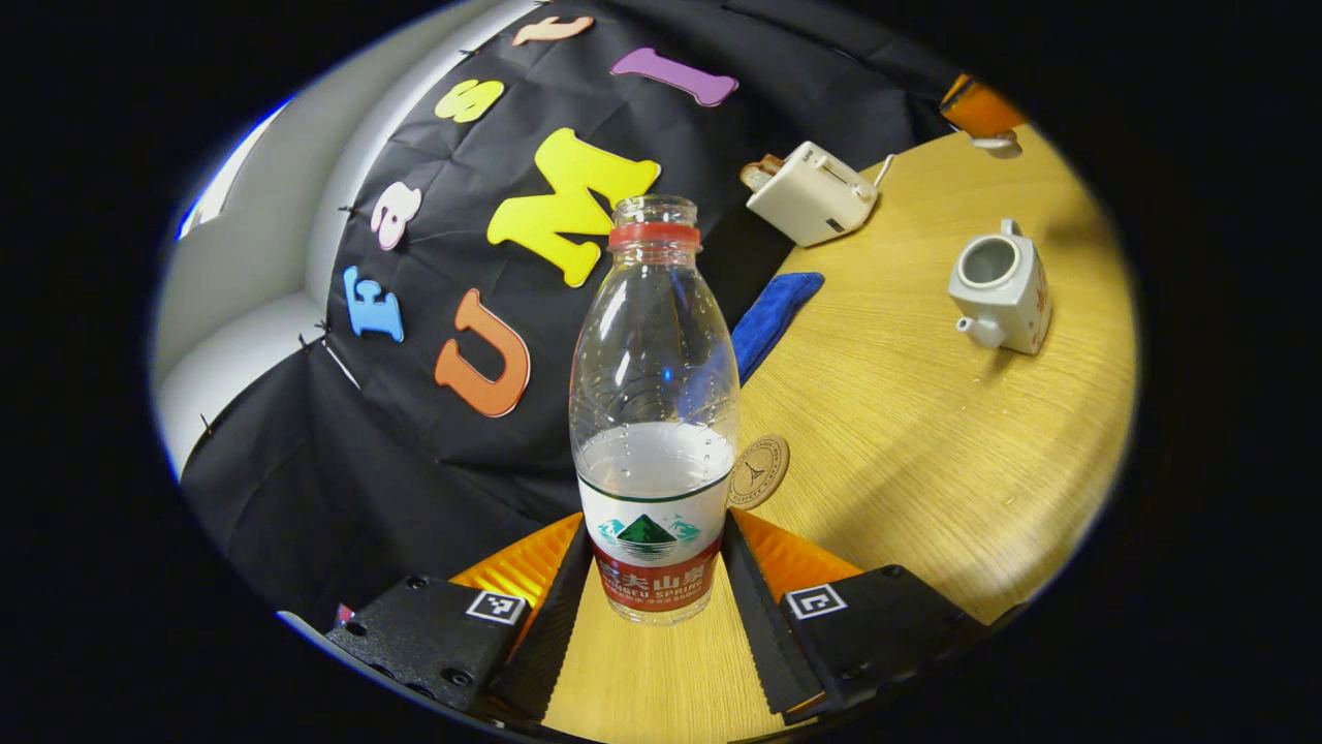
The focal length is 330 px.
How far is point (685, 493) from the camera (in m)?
0.09
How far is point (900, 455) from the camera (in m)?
0.18
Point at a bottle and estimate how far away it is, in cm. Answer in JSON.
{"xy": [654, 378], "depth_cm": 8.9}
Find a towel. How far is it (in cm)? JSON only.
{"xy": [764, 323], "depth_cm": 50.5}
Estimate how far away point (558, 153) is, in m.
0.52
